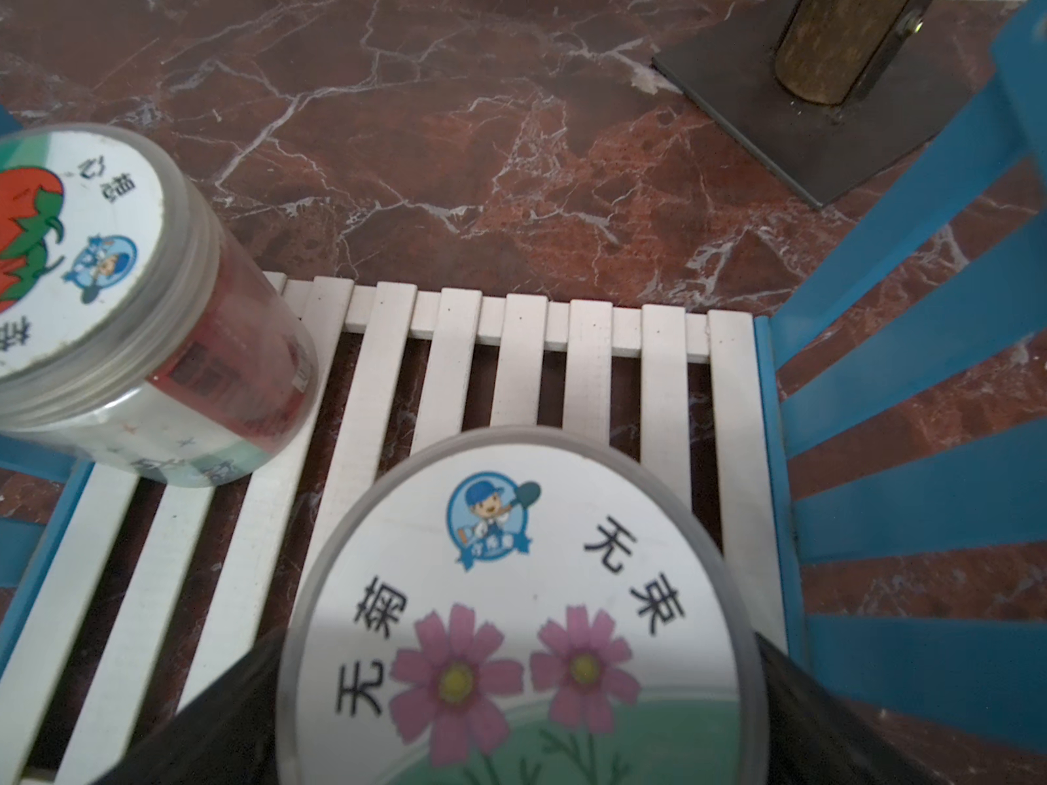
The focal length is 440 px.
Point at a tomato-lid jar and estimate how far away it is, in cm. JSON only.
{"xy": [101, 333], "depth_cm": 10.2}
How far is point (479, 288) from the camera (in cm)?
23.1
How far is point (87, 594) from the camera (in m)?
0.163
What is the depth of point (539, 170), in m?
0.262
